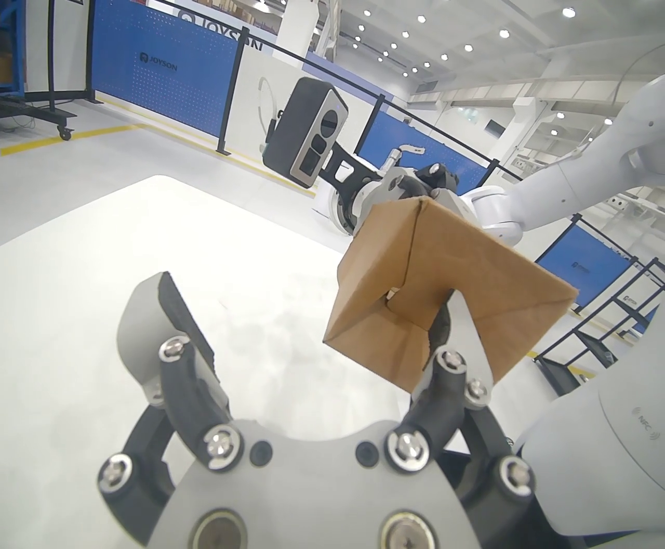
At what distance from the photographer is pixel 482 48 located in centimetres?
437.7

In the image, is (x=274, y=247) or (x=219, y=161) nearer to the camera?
(x=274, y=247)

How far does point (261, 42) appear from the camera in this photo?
2.228 metres

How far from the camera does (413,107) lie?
570.1cm

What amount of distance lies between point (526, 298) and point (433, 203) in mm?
59

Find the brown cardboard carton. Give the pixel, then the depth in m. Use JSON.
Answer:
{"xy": [467, 260], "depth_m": 0.103}

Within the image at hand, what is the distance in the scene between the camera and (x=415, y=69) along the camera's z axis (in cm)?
546.2

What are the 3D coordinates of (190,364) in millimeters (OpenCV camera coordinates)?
(-38, 26, 74)

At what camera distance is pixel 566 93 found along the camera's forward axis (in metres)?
3.704

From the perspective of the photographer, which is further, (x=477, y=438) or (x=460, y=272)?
(x=460, y=272)

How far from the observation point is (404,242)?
106 millimetres

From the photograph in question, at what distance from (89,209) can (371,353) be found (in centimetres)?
52.8

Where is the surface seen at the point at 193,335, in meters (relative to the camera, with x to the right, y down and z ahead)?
(-0.045, 0.020, 0.089)

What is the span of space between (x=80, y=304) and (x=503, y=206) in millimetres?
650

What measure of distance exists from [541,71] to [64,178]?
6.910 m

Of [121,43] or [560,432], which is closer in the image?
[560,432]

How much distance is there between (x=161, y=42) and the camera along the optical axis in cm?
221.2

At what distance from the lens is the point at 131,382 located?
0.251 m
